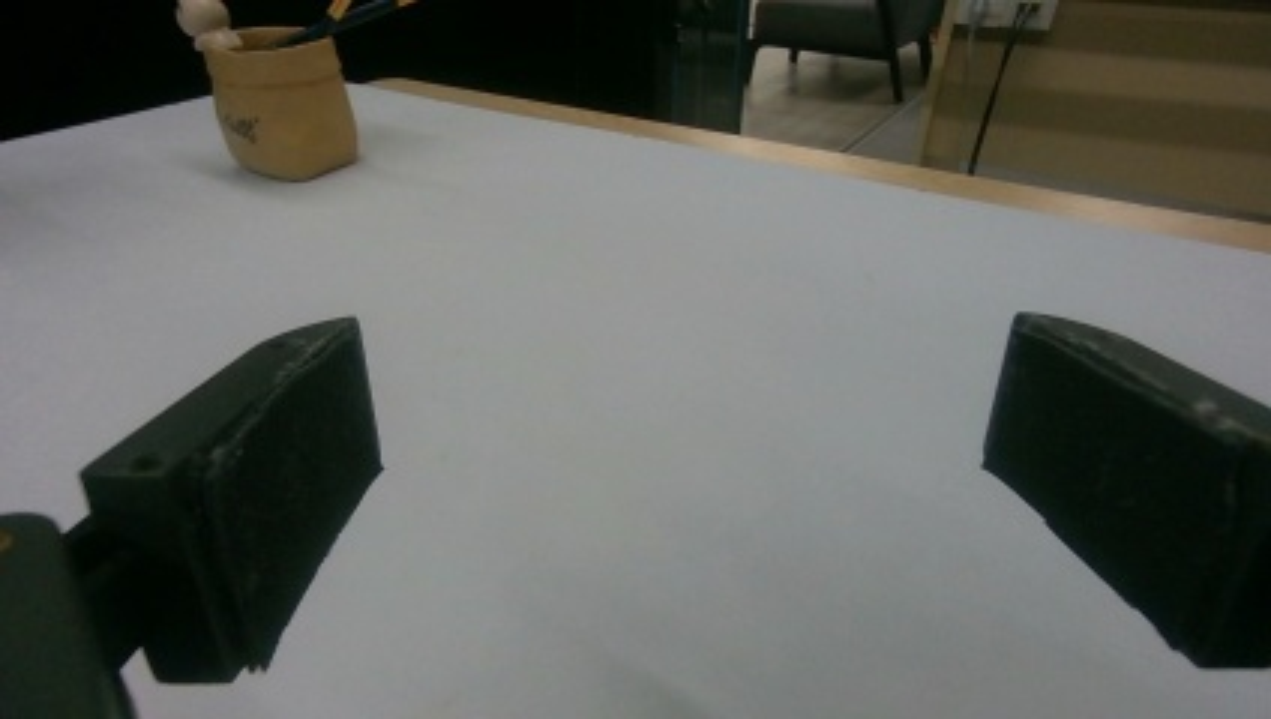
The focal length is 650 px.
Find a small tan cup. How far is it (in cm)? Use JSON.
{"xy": [283, 112], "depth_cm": 38.6}
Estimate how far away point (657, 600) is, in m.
0.17
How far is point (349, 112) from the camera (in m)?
0.42
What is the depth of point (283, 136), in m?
0.39
